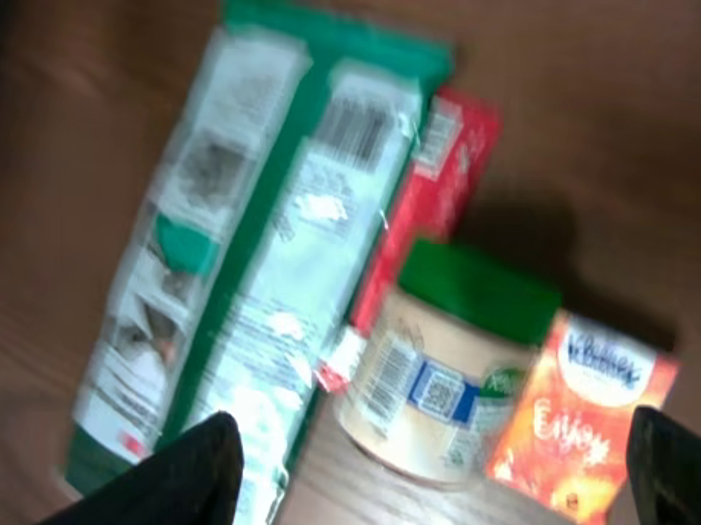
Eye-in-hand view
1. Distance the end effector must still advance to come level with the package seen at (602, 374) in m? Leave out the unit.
0.09
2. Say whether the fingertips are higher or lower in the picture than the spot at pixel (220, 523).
higher
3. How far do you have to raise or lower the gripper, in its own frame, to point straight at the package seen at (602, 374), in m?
0.04 down
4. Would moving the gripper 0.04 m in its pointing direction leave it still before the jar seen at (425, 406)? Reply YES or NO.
YES
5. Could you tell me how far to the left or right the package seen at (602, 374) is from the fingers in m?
0.07 to the right
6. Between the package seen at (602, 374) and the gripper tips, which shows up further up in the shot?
the package seen at (602, 374)
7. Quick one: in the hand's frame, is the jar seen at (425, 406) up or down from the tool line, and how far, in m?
0.04 down
